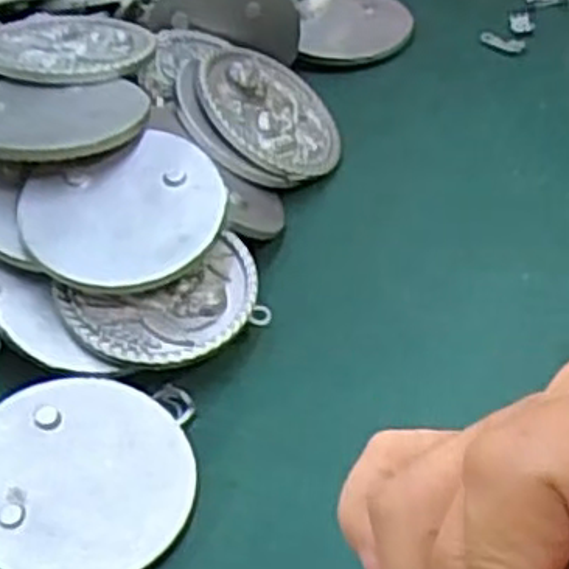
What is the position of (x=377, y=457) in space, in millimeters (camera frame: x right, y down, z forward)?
(21, 40, 222)

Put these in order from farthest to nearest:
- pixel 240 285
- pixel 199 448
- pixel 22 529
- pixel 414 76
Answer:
pixel 414 76
pixel 240 285
pixel 199 448
pixel 22 529

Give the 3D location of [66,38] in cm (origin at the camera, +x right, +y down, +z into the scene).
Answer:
(-9.6, -10.8, 44.3)

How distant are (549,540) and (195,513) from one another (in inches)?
6.96

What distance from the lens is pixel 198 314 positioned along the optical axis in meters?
0.366

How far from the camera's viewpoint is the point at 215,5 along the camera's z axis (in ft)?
1.595

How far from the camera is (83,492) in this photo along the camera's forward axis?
12.61 inches

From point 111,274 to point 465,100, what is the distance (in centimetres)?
22.6

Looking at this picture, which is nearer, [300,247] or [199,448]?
[199,448]

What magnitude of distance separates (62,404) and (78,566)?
0.058 m

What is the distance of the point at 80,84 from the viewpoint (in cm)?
41.3

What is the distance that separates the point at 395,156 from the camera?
18.46 inches

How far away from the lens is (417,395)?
1.152 ft

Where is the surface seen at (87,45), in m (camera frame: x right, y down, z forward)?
(-0.084, -0.102, 0.431)

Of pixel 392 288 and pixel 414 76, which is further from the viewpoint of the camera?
pixel 414 76

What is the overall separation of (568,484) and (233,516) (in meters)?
0.176

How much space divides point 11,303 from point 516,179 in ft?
0.729

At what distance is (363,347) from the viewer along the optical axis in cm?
37.1

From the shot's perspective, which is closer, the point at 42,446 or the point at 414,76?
the point at 42,446

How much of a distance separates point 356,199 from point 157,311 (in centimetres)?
12.1

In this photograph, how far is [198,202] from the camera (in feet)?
1.210

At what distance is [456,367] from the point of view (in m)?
0.355

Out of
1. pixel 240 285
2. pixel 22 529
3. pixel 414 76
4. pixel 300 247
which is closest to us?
pixel 22 529
